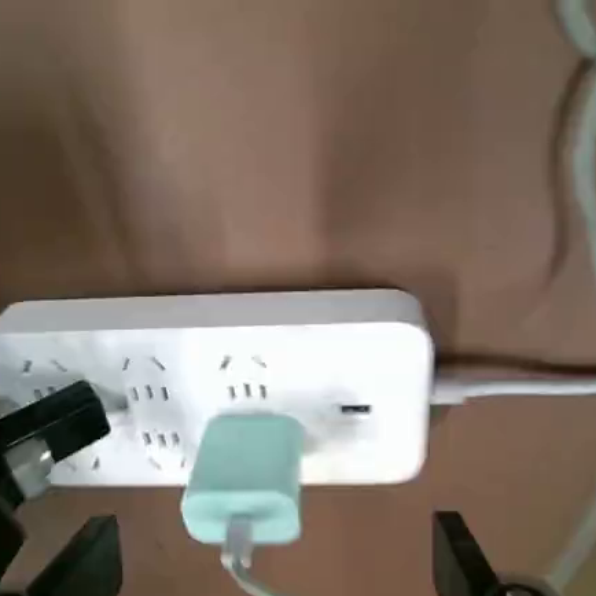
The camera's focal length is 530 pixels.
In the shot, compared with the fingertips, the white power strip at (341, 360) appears higher.
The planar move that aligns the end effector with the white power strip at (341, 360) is 2 cm to the right and 4 cm up.
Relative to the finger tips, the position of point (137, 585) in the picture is lower.
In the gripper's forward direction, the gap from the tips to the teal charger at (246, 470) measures 4 cm.
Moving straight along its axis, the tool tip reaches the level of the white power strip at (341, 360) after 5 cm.
